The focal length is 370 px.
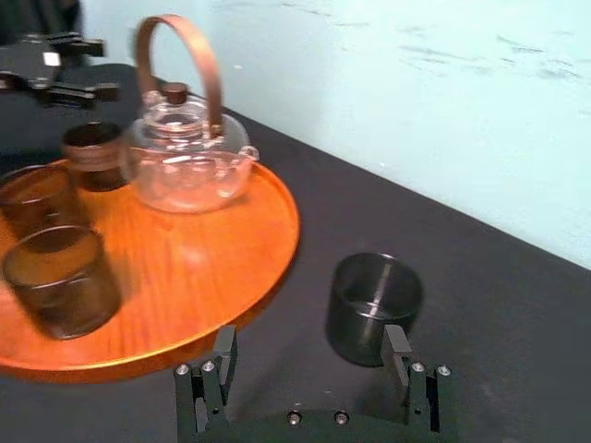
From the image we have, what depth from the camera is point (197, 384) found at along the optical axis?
0.149 meters

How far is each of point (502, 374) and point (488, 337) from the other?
0.032 m

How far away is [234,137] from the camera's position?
0.382 meters

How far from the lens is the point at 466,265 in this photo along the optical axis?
356 millimetres

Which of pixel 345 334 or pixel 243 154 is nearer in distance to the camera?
pixel 345 334

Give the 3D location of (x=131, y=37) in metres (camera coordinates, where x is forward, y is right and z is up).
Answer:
(0.781, -0.360, 0.412)

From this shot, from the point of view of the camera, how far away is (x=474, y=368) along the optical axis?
0.269m

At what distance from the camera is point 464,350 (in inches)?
11.07

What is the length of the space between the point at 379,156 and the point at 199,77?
40.4 cm

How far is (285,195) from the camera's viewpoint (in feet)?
1.364

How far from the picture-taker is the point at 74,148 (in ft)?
1.267

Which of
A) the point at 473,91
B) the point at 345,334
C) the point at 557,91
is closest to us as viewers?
the point at 345,334

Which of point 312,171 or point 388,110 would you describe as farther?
point 312,171

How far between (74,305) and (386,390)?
22.7cm

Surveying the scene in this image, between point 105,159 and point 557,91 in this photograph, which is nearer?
point 557,91

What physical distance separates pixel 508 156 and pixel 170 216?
363 millimetres

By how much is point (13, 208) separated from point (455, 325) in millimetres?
385

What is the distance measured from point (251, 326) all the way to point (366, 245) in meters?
0.147

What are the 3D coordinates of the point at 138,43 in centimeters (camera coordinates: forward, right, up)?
(36.5, -16.1, 18.6)

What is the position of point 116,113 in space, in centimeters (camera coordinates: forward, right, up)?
(61.3, -30.7, 19.2)

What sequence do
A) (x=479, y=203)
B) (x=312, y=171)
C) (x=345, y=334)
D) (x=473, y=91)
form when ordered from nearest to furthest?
(x=345, y=334) → (x=473, y=91) → (x=479, y=203) → (x=312, y=171)

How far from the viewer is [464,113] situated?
388 mm

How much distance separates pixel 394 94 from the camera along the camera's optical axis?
432mm
